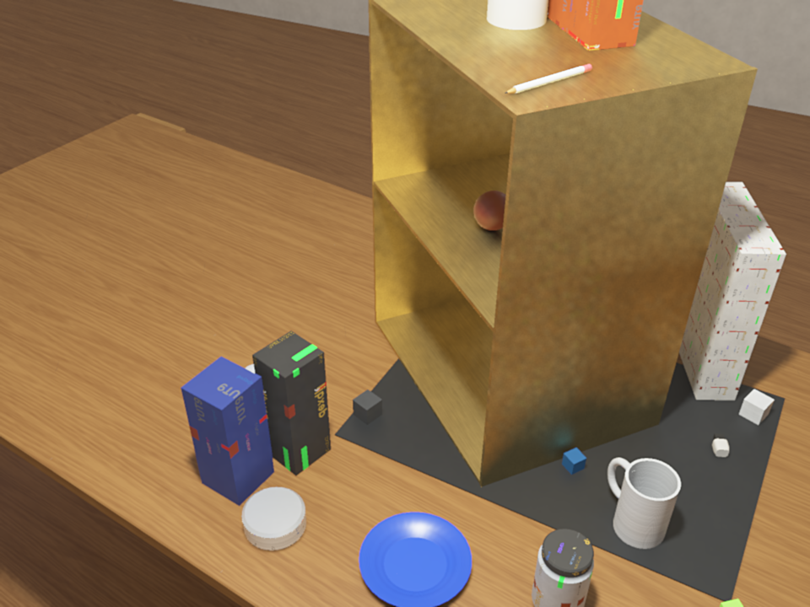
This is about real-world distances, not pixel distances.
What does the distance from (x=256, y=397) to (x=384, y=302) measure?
413mm

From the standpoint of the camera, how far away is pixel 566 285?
1.015 meters

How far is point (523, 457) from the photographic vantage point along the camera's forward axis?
1.190 m

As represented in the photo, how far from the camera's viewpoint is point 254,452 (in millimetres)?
1146

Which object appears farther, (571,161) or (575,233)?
(575,233)

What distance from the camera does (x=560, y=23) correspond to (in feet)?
3.395

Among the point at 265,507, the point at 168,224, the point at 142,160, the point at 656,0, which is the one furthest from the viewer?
the point at 656,0

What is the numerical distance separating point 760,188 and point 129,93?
2.794 metres

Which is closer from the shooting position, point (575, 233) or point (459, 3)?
point (575, 233)

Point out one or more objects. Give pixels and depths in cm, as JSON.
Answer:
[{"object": "box", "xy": [294, 400], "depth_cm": 112.4}, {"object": "plug", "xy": [720, 445], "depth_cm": 123.1}]

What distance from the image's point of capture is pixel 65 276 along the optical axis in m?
1.594

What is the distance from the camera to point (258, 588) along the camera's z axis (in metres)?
1.060

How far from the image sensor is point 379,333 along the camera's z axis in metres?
1.466

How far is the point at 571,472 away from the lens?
120.7 centimetres

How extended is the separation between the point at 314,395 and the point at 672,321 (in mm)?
509

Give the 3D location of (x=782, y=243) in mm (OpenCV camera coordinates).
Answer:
(1319, -211, 2883)

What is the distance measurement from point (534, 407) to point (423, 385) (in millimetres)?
261

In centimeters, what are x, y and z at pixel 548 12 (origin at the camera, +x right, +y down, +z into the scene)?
(18.5, -37.5, 106.2)
